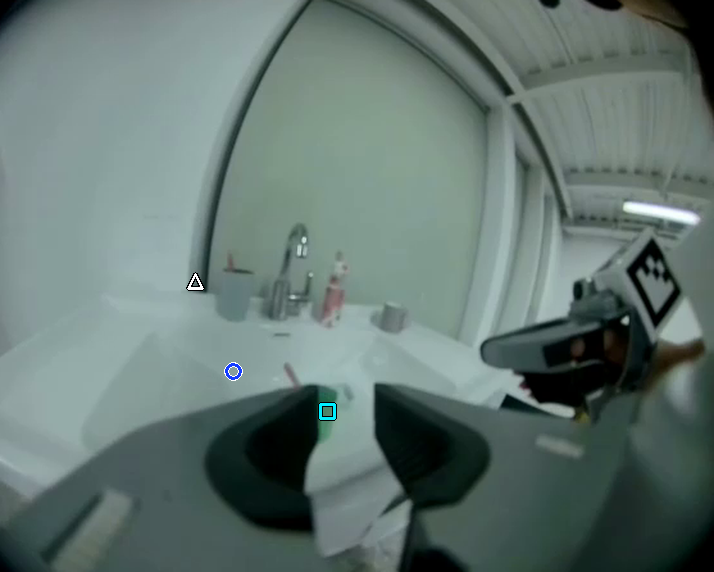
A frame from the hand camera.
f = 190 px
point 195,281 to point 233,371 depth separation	3.1in
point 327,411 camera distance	11.1in
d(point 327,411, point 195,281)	20.5in
